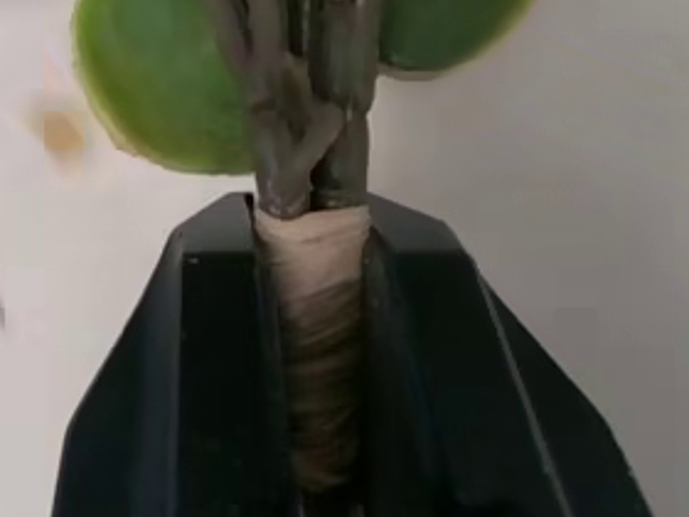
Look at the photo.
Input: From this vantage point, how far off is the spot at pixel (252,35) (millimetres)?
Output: 82
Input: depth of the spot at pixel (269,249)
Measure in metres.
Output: 0.084
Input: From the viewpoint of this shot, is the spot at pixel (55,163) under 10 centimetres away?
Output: No
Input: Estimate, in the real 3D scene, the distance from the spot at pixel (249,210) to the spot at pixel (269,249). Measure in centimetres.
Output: 0.7
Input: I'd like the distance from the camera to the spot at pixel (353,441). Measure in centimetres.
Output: 8.7
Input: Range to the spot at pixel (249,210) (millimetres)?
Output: 89
